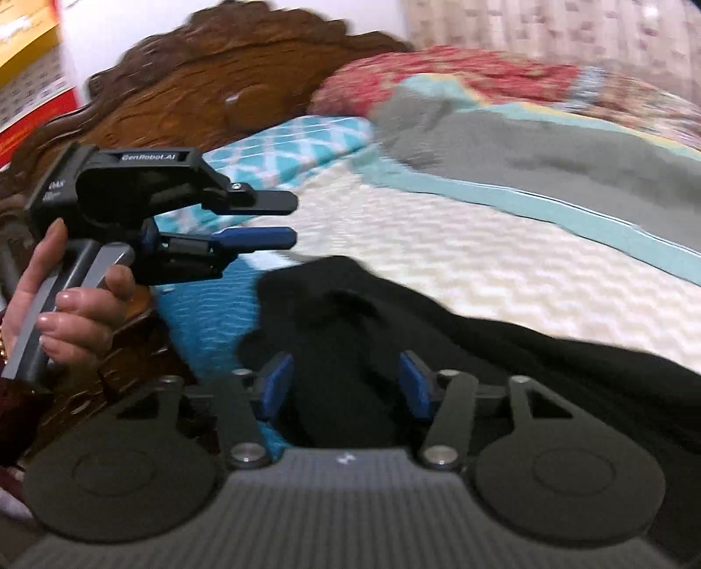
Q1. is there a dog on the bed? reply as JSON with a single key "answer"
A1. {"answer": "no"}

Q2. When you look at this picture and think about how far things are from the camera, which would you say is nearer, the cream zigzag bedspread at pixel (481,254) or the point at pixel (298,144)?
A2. the cream zigzag bedspread

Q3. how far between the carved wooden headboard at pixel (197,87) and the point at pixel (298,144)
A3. 0.422 meters

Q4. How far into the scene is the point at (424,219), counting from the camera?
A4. 0.498 meters

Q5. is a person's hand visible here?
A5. Yes, on the left.

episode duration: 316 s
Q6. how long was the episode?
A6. The episode lasted 316 s.

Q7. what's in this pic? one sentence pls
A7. A hand holds a black gripper tool beside a bed with a carved wooden headboard, with a black cloth and a second gripper's jaws in the foreground.

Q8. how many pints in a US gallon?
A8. There are 8 pints in a US gallon.

